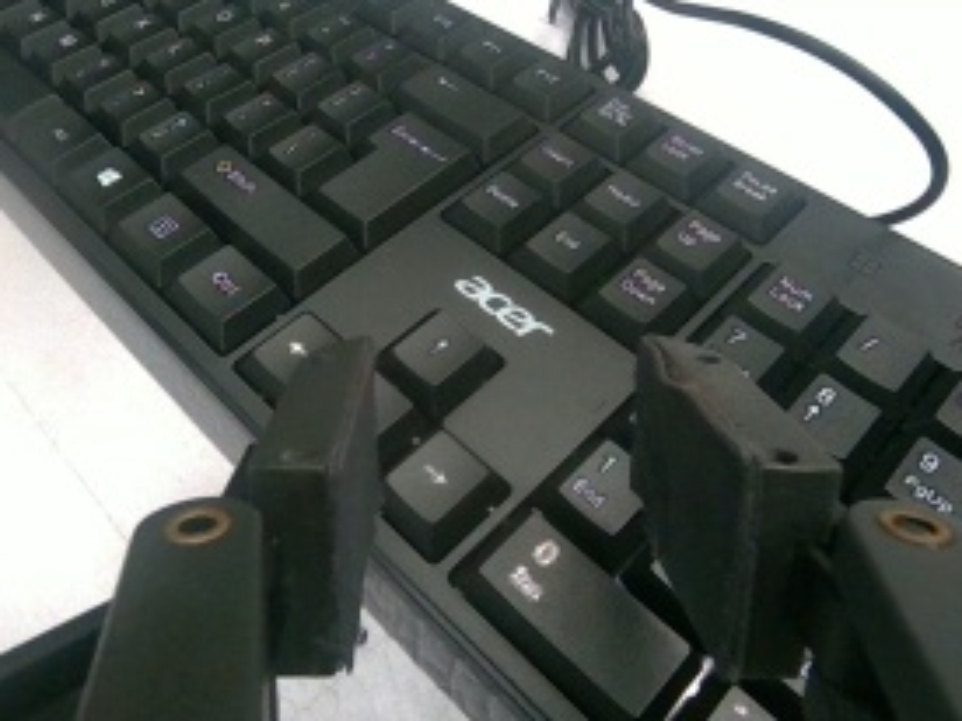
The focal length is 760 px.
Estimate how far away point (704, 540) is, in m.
0.079
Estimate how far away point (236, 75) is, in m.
0.199
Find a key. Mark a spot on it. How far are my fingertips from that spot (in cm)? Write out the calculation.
Where the fingertips would meet: pixel (499, 400), depth ≈ 11.2 cm
Key: pixel (550, 600), depth ≈ 11.7 cm
Forward = object depth - fingertip depth = 11.7 - 11.2 = 0.5 cm
Right of the fingertips ≈ 0.8 cm
Down from the fingertips ≈ 3.1 cm
Total distance = √(forward² + right² + down²) = √(0.5² + 0.8² + 3.1²) = 3.2 cm
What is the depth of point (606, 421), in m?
0.140
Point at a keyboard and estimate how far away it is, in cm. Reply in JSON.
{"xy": [313, 159], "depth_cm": 17.7}
